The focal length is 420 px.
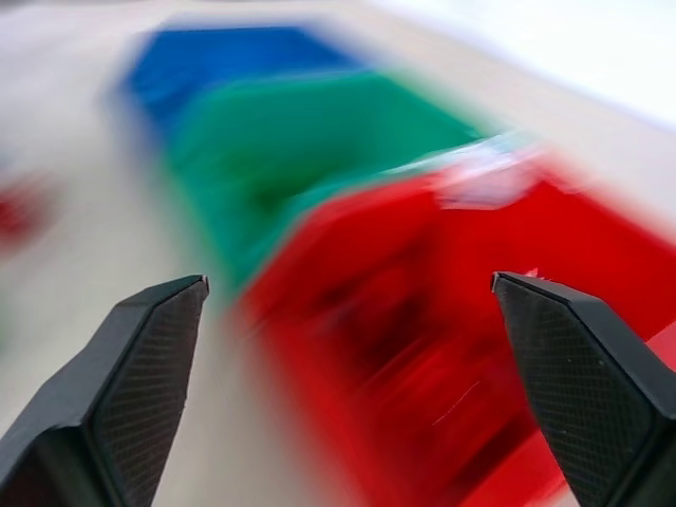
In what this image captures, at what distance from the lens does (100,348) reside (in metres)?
0.064

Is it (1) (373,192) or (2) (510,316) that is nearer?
(2) (510,316)

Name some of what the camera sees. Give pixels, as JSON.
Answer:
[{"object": "red bin", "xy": [445, 318]}]

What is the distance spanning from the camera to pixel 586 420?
67 mm

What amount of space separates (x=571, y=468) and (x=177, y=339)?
7.5cm

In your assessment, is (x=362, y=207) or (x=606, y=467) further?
(x=362, y=207)

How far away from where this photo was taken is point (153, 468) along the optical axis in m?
0.069

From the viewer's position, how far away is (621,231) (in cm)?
19.3

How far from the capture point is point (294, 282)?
17.7 cm

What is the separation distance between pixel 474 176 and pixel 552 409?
145 millimetres

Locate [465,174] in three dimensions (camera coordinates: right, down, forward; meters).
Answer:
(0.064, -0.037, 0.200)

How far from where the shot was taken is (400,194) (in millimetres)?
181

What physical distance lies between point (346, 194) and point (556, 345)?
111 mm

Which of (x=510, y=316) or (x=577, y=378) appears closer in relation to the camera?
(x=577, y=378)

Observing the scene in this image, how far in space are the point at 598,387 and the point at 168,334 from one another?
73mm

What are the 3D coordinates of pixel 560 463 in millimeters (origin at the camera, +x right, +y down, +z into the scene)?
(41, 38, 74)

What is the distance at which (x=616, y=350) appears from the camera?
64mm

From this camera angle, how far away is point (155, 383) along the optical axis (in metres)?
0.071
